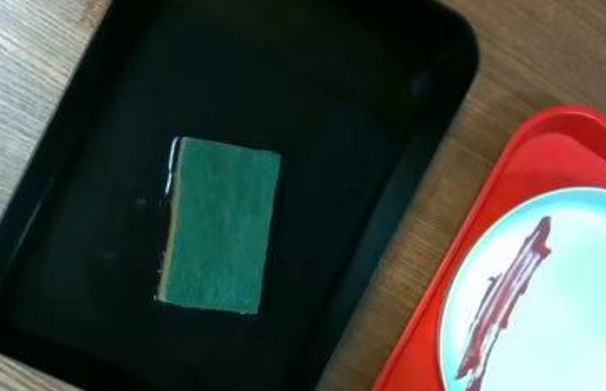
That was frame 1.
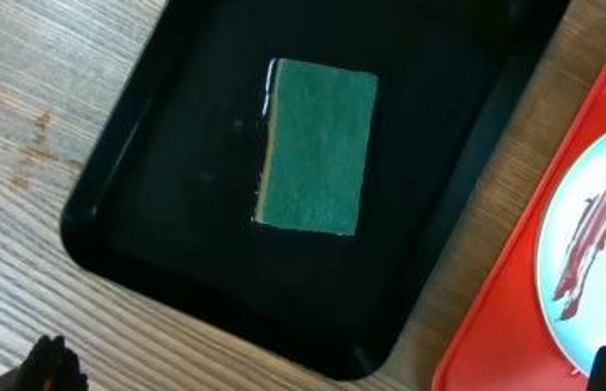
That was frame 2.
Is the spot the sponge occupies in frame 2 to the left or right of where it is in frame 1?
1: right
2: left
1: right
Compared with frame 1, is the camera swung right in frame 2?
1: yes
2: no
2: no
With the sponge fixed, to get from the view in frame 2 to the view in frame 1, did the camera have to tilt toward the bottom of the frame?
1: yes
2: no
2: no
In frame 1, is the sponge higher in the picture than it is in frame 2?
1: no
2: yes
1: no
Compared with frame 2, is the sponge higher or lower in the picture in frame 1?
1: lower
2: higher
1: lower
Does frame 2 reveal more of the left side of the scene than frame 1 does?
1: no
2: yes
2: yes
